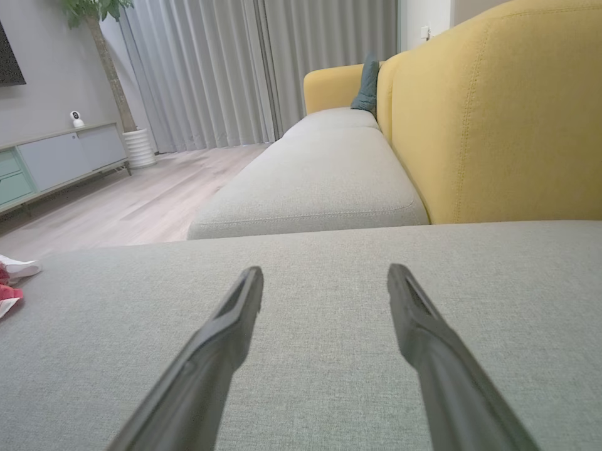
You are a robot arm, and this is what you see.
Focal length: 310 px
Seen from the camera, pixel [37, 70] lies at a depth of 2.6 m.
Along the camera's viewing axis, pixel [26, 214] is 2.3 m out.
Pixel [299, 103] is at a depth of 3.7 m.
As the crow flies, pixel [26, 214] to pixel [37, 70] is 1.2 m.
Taking depth into account, pixel [154, 175] and pixel [538, 17] are 3.1 m apart.
Seen from the camera, pixel [169, 131] lies at a depth of 4.0 m.
